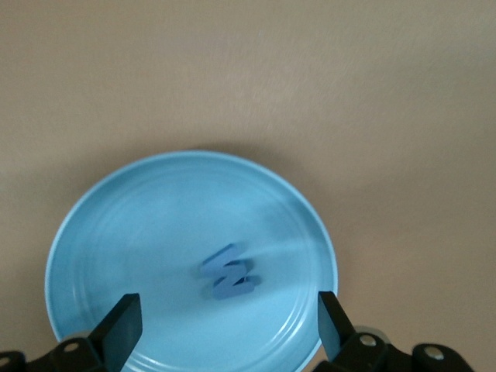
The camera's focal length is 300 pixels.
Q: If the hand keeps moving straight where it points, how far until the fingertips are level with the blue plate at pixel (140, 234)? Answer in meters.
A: The gripper's remaining advance to be level with the blue plate at pixel (140, 234) is 0.050 m.
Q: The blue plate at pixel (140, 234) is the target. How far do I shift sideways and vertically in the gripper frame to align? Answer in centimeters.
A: To line the gripper up with the blue plate at pixel (140, 234) in its own frame, it should move 6.5 cm left and 2.1 cm up.
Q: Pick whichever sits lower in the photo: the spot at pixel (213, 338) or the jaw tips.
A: The spot at pixel (213, 338) is lower in the photo.
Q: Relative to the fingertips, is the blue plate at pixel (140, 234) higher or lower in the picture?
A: In the picture, the blue plate at pixel (140, 234) appears higher than the fingertips.
